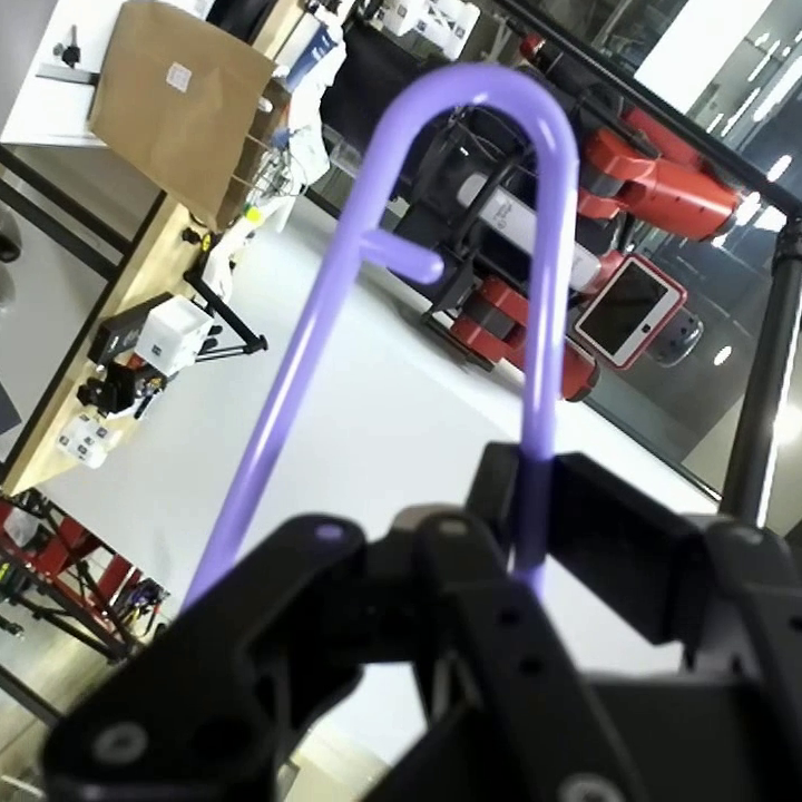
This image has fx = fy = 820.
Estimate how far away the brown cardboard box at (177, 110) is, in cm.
133.9
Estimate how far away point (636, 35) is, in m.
5.63
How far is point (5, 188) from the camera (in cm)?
171.3
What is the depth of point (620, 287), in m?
2.23
